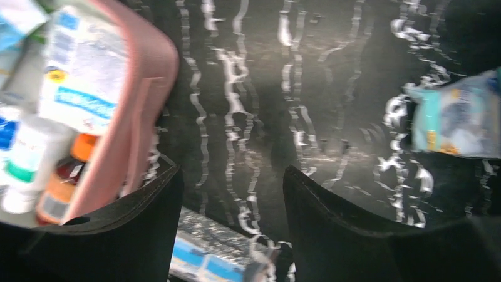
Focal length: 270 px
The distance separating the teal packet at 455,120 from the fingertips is 212 millimetres.
